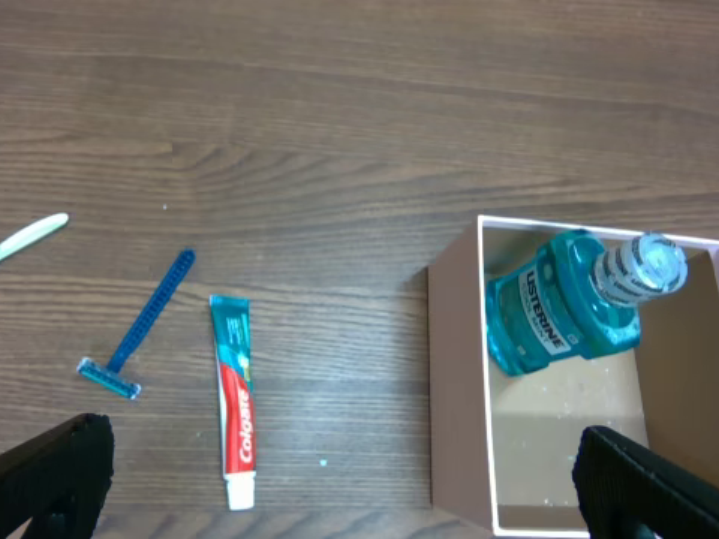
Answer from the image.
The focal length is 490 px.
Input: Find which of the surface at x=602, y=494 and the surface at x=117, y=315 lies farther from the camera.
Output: surface at x=117, y=315
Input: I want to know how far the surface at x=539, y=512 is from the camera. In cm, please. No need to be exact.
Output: 35
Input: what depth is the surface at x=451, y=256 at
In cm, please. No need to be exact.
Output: 35
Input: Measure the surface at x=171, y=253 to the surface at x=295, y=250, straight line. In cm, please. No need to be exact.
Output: 10
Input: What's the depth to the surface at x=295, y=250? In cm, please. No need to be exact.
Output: 39
